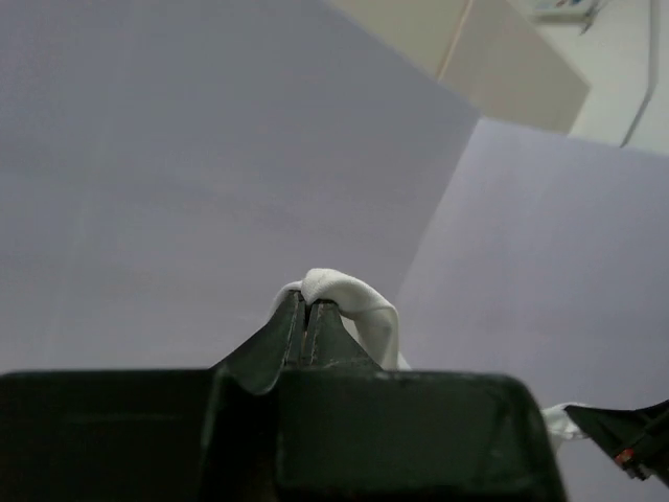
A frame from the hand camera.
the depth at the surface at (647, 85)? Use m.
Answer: 1.038 m.
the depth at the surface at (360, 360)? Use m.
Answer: 0.084 m.
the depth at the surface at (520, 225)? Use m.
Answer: 0.931 m.
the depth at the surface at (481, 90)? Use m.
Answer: 0.921 m.
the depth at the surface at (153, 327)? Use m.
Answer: 0.820 m.
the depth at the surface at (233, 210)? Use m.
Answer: 0.806 m.
